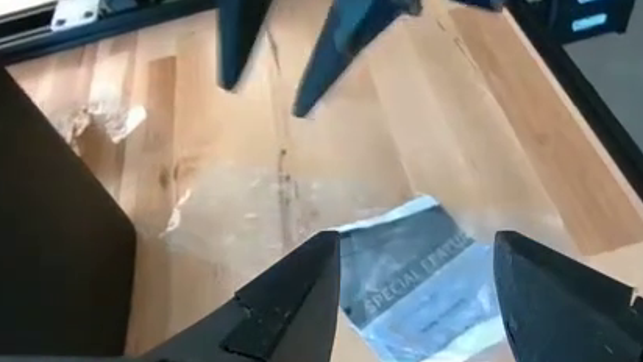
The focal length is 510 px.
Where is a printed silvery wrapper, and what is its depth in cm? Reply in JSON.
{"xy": [422, 295], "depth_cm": 31.0}
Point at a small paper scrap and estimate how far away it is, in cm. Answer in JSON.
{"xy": [108, 120], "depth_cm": 45.8}
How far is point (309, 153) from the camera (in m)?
0.40
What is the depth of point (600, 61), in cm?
146.4
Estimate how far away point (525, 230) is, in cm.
32.7
